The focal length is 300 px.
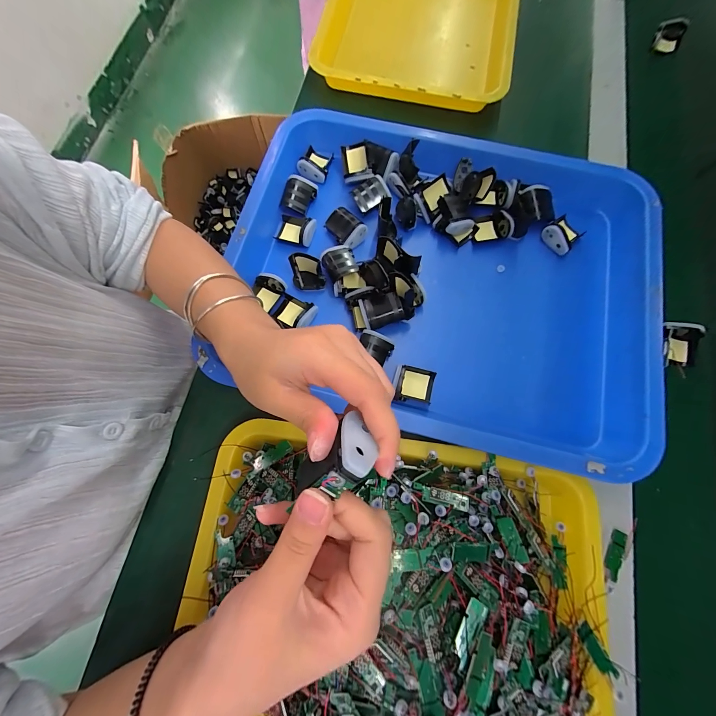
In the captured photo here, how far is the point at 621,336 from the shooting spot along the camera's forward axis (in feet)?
1.036

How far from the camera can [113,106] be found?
1.304 metres

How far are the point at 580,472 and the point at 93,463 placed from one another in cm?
36.8

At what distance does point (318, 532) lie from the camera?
0.130 meters

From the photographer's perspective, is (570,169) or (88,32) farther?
(88,32)

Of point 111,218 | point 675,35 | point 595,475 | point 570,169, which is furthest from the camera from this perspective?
point 675,35

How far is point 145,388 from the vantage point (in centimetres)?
24.3

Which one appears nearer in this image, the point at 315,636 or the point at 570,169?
the point at 315,636

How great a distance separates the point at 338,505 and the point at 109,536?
7.66 inches

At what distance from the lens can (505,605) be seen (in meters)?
0.218

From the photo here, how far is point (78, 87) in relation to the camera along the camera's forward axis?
3.924 ft

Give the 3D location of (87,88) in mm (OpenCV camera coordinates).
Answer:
(-1100, -1097, 1224)

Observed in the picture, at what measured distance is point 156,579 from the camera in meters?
0.257

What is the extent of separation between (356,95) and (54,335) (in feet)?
1.513

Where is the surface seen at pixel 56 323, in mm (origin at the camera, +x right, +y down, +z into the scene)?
(-188, -22, 188)

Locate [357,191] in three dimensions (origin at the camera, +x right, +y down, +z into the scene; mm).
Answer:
(0, -192, 348)

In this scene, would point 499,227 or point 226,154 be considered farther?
point 226,154

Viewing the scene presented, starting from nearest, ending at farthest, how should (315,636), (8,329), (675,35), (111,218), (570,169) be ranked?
(315,636) < (8,329) < (111,218) < (570,169) < (675,35)

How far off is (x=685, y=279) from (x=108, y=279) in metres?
1.327

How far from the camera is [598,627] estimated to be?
9.06 inches

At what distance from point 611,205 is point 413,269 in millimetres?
243

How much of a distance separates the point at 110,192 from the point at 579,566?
18.65 inches

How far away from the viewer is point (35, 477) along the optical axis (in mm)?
176
